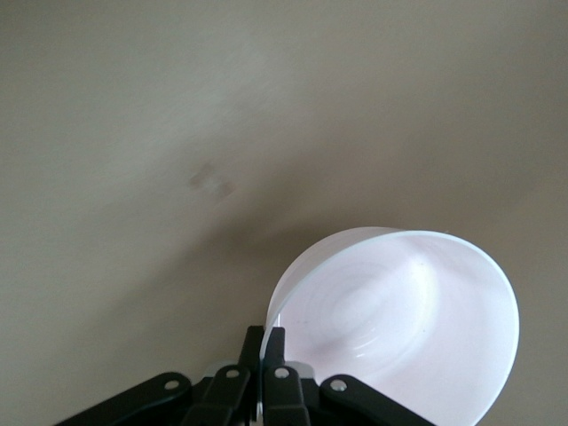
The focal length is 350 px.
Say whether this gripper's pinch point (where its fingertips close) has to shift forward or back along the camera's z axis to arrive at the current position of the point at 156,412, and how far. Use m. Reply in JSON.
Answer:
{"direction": "back", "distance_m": 0.064}

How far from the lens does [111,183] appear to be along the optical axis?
9.98 inches

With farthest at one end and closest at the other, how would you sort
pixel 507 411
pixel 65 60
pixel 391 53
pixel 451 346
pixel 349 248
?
pixel 507 411, pixel 391 53, pixel 65 60, pixel 451 346, pixel 349 248

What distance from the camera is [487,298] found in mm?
170

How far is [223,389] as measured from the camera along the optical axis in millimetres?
108

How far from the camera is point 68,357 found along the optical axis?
0.276m

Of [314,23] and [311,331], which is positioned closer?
[311,331]

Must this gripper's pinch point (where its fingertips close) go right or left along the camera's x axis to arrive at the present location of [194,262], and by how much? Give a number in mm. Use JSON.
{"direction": "left", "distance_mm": 64}

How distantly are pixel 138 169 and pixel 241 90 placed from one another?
0.316ft

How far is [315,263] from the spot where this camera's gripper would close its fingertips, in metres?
0.050

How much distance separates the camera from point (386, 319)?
201mm

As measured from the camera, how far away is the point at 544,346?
0.363 meters

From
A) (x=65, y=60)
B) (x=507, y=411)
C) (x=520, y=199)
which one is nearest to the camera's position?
(x=65, y=60)

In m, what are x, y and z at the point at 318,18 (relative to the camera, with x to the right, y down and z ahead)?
(0.023, -0.147, 0.253)

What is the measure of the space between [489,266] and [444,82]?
0.185m

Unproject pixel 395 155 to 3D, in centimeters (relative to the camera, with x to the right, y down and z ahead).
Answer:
(9.1, -5.1, 28.7)

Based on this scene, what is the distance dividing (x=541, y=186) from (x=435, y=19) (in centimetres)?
18.4

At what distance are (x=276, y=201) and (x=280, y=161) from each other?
31 millimetres

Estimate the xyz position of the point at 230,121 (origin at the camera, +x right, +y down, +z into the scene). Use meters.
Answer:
(-0.042, -0.072, 0.259)

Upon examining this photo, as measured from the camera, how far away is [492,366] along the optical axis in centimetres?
16.8

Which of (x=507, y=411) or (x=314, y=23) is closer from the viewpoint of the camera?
(x=314, y=23)

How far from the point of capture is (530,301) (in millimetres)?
347

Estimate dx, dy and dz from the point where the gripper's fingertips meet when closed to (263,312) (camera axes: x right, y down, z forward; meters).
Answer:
(-0.010, 0.021, 0.133)

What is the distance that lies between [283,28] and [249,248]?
17.0 cm

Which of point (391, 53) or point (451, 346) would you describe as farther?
point (391, 53)

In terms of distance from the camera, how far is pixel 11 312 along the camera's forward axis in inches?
10.28

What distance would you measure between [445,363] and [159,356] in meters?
0.225
